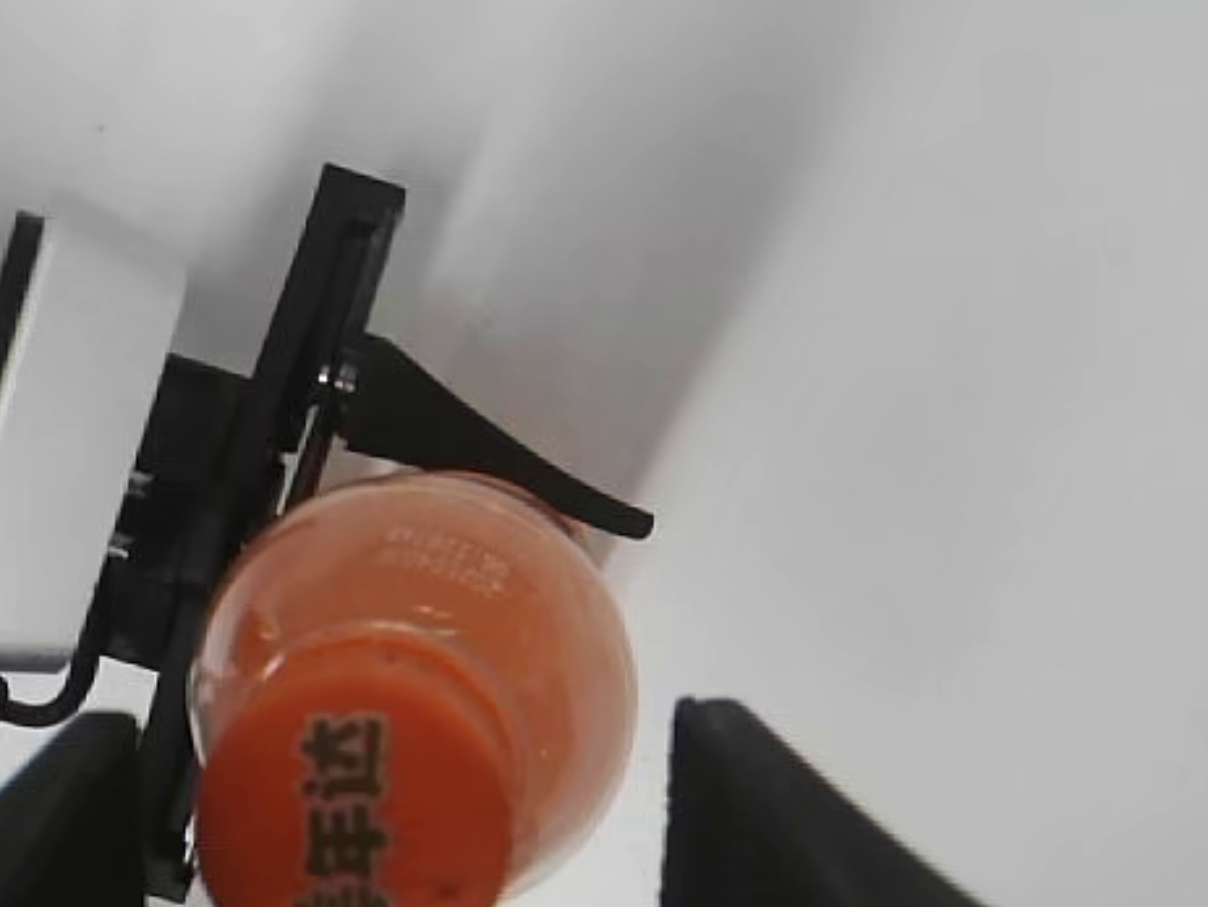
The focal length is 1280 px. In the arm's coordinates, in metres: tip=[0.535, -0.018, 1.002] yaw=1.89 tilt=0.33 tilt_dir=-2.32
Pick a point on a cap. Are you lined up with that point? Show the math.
Cap: pixel (354, 845)
Where the gripper would land: (407, 804)
Offset right in the image ~ -0.003 m
Offset up in the image ~ 0.000 m
Image right, in the arm's axes = (cos(yaw), sin(yaw)) = (cos(1.89), sin(1.89)) = (-0.314, 0.949)
Image up, in the arm's axes = (-sin(yaw), cos(yaw)) = (-0.949, -0.314)
Move = offset right * image right + offset up * image up = -0.003 * (-0.314, 0.949) + 0.000 * (-0.949, -0.314) = (0.001, -0.003) m
Target = tip + move = (0.535, -0.018) + (0.001, -0.003) = (0.536, -0.021) m
Length of the move = sqrt(0.001**2 + (-0.003)**2) = 0.003 m
Lined up (within 0.02 m)? 0.003 < 0.02, so yes
